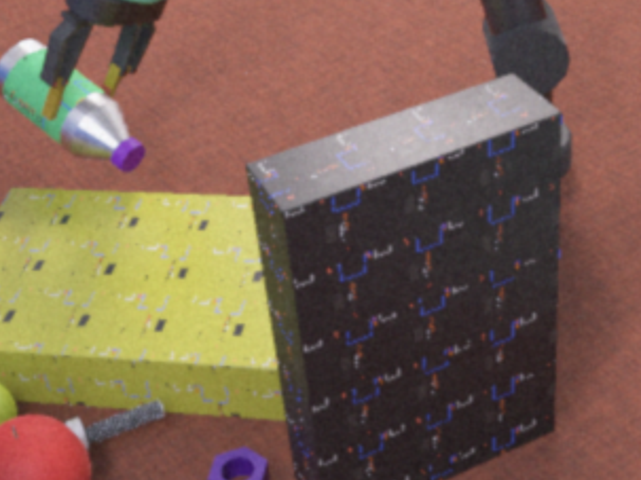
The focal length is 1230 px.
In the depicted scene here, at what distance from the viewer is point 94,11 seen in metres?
1.038

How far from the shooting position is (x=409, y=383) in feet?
2.683

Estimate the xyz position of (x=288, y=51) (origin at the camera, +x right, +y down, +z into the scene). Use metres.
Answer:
(-0.036, -0.216, 1.403)

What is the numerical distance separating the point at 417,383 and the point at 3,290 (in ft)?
1.269

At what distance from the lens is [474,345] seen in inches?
32.51

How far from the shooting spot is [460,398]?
84.9 cm

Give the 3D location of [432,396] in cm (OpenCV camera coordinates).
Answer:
(7.6, 10.5, 83.5)

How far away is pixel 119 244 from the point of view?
105.7 centimetres

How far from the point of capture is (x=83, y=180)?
1237 millimetres

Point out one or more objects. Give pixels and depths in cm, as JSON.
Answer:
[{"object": "box", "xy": [413, 292], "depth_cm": 77.3}, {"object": "bottle", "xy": [77, 113], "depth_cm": 110.2}]

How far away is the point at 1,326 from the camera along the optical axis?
988 millimetres

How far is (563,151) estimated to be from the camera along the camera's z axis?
1143 mm
